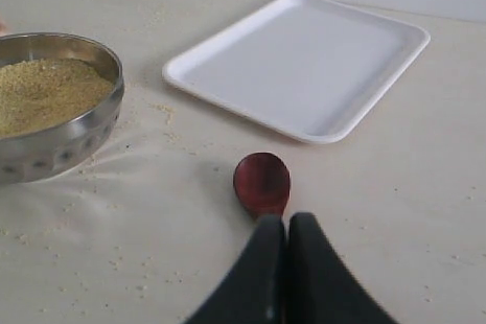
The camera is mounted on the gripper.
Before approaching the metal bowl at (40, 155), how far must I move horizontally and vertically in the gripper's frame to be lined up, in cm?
15.6 cm to the left, 6.8 cm down
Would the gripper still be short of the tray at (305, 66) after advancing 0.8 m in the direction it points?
no
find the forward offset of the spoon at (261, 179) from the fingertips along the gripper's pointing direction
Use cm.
23.4 cm
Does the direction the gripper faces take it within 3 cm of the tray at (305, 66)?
no
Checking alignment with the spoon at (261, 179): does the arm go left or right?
left
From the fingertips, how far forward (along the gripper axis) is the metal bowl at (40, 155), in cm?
19.9 cm
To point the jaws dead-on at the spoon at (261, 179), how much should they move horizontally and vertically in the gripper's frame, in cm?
1.8 cm to the left, 10.5 cm down
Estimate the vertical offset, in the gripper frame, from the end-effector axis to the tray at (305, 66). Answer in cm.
6.9 cm down
